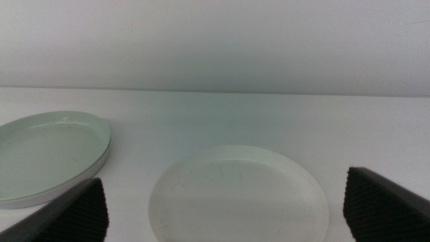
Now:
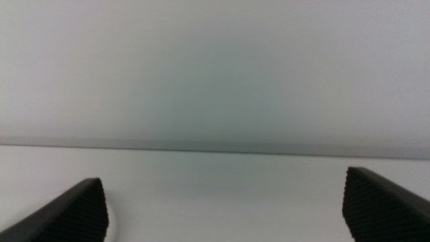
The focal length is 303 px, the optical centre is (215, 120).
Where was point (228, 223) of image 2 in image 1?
[254, 142]
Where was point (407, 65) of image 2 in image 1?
out of view
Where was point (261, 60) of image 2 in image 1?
out of view
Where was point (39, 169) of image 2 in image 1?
[48, 97]
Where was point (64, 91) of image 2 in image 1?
[79, 23]
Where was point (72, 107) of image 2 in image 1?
[87, 43]
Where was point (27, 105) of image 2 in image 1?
[40, 40]
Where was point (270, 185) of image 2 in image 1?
[300, 114]
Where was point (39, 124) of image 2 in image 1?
[52, 64]
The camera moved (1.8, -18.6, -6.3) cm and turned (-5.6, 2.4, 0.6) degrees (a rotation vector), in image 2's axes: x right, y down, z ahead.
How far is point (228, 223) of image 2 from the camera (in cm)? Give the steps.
In image 1: (254, 142)
Lens distortion: small
Corrected for the turn = (254, 142) rotated by (5.6, -2.4, -0.6) degrees = (241, 112)
Shift in y = 112 - 223 = -111 px
Pixels from centre = 112 - 120 = -8 px
Depth = (focal length * move down - pixels from centre * move ahead) / shift = (303 * (-18.6) - (-8) * (-6.3)) / (-111) = (-5635.8 - 50.4) / (-111) = -5686.2 / (-111) = 51.2 cm
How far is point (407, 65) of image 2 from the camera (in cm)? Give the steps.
In image 1: out of view, so can't triangulate
Depth by eye: about 58.8 cm
